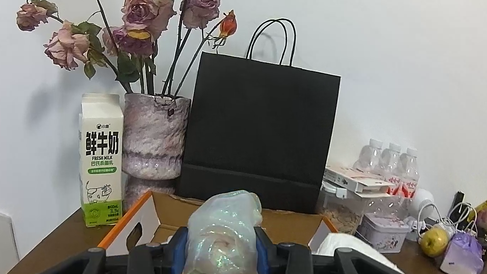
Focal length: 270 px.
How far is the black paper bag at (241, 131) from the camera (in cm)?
47.9
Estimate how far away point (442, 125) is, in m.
0.539
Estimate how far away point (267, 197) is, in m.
0.472
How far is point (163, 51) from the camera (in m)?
0.525
